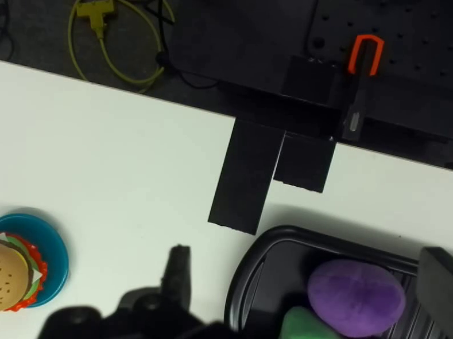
Operator: What would you say the width of the purple toy seen at x=355, y=291 is (millimeters)? Tell me briefly.
Robot: Best guess: 81 mm.
Operator: Estimate the distance between the camera and the black tray seen at x=289, y=249. [millimeters] Tell me briefly.
Robot: Looks like 418 mm.
Operator: Estimate the distance that separates the black tray seen at x=289, y=249 and the purple toy seen at x=355, y=291. [millimeters] Tell me briefly.
Robot: Roughly 80 mm.
